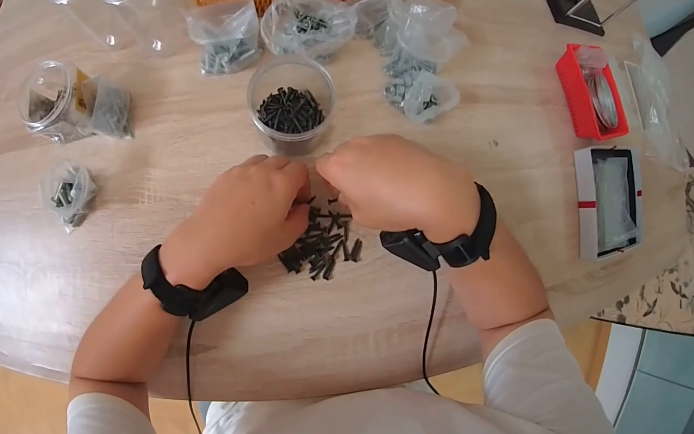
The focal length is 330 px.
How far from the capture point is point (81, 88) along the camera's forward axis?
0.894 ft

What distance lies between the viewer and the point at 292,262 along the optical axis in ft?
1.216

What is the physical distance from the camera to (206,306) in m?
0.305

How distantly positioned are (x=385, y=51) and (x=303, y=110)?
0.139 m

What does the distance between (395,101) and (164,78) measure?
29.3 cm

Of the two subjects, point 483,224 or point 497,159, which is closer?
point 483,224

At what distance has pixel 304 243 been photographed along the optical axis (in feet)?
1.233

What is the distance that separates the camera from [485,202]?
0.882 feet

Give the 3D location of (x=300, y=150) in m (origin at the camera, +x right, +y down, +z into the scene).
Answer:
(-0.051, -0.074, 0.364)

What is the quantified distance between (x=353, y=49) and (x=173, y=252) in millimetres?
321

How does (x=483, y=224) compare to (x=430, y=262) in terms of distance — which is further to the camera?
(x=430, y=262)

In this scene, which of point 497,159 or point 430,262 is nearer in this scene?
point 430,262

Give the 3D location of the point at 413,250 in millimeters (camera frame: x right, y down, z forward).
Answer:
(61, 31, 299)

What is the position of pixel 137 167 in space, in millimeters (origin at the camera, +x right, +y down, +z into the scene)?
(-249, -57, 341)

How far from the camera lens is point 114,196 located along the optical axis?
1.097ft

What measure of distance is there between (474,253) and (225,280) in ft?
0.748

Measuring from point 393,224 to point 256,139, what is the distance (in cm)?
19.7

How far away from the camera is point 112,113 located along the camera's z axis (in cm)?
31.4

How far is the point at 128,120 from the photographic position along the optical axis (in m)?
0.336

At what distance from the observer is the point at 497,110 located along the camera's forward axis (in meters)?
0.425

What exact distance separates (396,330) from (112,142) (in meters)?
0.427
